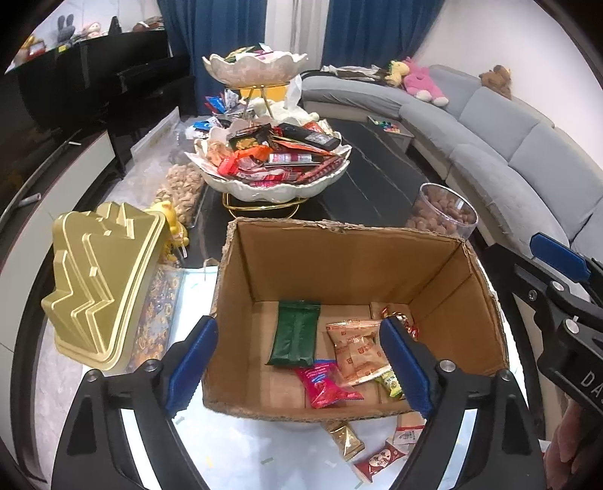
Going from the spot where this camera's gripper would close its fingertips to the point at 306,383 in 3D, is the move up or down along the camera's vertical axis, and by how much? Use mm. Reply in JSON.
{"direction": "down", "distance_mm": 104}

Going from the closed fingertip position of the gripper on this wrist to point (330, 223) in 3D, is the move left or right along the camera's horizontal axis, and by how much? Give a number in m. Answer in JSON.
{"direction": "right", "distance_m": 0.027}

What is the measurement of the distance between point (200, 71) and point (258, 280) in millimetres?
2406

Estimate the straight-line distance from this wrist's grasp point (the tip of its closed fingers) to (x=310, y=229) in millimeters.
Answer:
86

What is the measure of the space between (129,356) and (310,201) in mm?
401

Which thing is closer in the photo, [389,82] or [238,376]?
[238,376]

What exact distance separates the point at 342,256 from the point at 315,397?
14.5 cm

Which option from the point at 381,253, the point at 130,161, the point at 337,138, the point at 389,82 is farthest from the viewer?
the point at 389,82

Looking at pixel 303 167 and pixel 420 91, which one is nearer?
pixel 303 167

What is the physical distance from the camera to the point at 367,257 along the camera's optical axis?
22.1 centimetres

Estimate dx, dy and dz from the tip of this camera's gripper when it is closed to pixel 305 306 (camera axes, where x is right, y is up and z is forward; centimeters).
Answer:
(0.8, -2.8, 15.4)

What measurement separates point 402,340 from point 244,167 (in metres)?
0.327

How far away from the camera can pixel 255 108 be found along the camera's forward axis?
24.28 inches

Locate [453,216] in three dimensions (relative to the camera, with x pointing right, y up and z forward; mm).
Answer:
(230, 60, 285)

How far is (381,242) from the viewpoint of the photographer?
0.204 m

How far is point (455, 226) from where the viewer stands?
23.7cm

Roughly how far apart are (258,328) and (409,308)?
21.3cm

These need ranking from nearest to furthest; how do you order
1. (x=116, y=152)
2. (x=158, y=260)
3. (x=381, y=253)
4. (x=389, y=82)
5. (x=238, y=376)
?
(x=238, y=376), (x=381, y=253), (x=158, y=260), (x=116, y=152), (x=389, y=82)

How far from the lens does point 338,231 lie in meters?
0.195

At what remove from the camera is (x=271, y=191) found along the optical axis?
30.6cm

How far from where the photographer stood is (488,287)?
6.46 inches

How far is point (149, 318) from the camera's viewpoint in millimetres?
220

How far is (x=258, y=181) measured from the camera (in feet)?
1.083

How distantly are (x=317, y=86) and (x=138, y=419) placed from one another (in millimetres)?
1848

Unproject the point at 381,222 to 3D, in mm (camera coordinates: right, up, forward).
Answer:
(162, 66, 432)

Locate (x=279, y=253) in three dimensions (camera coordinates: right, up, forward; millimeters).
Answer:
(-19, 2, 219)

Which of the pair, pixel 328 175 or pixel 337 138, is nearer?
pixel 328 175
